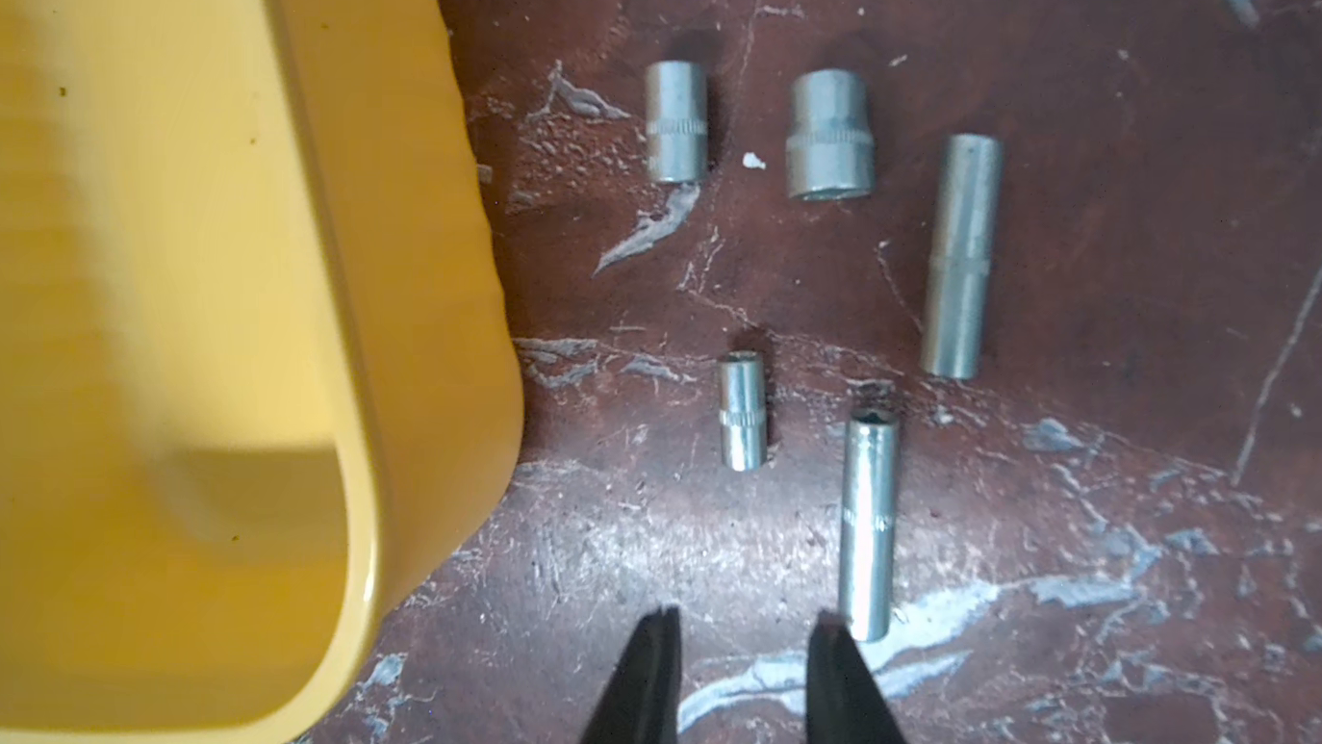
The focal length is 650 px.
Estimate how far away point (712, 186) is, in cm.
15.6
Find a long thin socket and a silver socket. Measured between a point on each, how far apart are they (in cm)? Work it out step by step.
Long thin socket: pixel (973, 155), depth ≈ 12.9 cm
Silver socket: pixel (831, 143), depth ≈ 13.1 cm
Difference in the image plane ≈ 2.8 cm
Depth difference = 13.1 − 12.9 = 0.2 cm
Straight-line distance = √(difference in the image plane² + depth difference²) = √(2.8² + 0.2²) = 2.8 cm
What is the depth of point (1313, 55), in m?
0.122
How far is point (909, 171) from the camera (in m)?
0.143
